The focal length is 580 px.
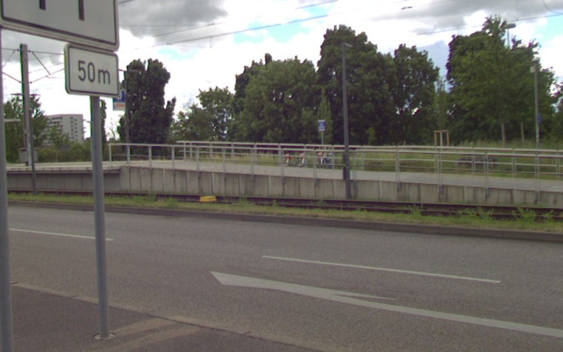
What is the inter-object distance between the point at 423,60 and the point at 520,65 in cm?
1323

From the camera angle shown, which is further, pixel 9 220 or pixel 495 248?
pixel 9 220

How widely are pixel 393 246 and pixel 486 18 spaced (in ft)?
87.0

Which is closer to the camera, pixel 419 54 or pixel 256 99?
pixel 256 99

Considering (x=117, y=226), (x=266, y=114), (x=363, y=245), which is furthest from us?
(x=266, y=114)

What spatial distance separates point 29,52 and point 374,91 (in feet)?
83.1

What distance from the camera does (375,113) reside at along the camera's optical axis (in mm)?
47643

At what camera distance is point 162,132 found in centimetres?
5632

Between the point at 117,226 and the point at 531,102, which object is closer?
the point at 117,226

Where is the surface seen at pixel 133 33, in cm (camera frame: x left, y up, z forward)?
(112, 105, 425)

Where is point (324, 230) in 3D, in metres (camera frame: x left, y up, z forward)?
(-0.74, -0.96, 10.76)

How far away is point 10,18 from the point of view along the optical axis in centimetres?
318

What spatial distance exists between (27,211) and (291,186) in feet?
27.9

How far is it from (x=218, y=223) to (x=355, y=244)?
3.72 meters

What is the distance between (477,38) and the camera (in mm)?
44544

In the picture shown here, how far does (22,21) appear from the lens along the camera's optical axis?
329cm

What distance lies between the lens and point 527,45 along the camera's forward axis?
30.7 m

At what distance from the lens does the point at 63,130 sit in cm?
4851

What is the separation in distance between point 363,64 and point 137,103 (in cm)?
2333

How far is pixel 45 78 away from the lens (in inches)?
1199

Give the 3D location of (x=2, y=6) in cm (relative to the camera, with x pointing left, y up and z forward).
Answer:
(158, 93, 307)

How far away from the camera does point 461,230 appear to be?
10205mm

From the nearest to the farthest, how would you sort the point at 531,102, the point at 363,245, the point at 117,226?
the point at 363,245
the point at 117,226
the point at 531,102
